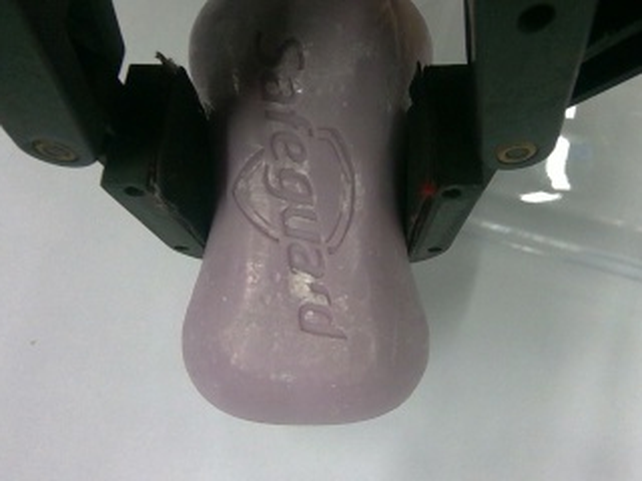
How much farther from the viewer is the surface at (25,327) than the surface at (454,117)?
77 millimeters

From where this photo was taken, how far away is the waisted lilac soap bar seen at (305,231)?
67 millimeters

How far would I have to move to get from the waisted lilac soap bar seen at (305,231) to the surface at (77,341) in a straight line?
112 millimeters

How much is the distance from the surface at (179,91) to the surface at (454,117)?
46 millimeters

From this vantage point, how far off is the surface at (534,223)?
138 millimeters

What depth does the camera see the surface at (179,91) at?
75 millimeters

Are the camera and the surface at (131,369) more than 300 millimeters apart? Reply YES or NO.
NO

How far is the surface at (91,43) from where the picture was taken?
66 millimeters

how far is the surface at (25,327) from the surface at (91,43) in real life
116 millimeters

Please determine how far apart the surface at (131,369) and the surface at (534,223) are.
138 millimeters

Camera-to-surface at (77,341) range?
144 millimeters

